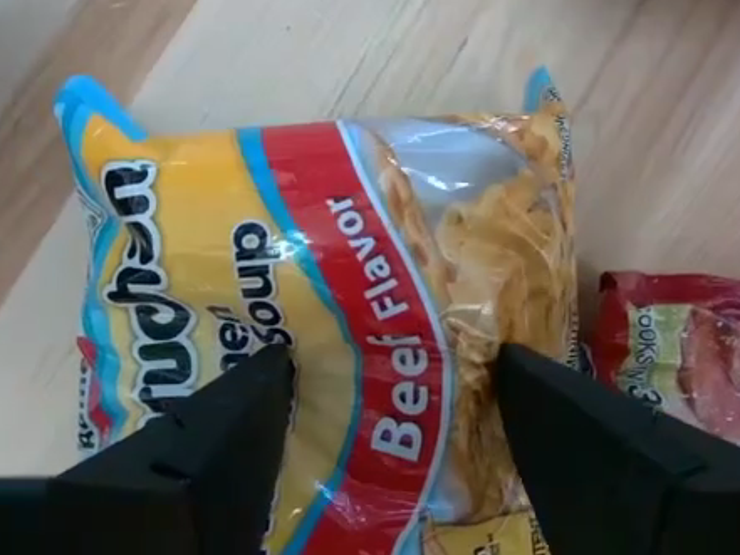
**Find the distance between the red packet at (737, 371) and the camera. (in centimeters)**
11.8 cm, roughly.

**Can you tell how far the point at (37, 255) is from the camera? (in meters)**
That's 0.122 m.

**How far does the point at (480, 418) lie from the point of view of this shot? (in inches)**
It's roughly 3.8 in from the lens.

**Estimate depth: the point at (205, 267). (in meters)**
Estimated at 0.093 m.

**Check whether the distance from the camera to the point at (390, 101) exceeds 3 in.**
Yes.

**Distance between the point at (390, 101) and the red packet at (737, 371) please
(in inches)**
I'd say 3.7 in.

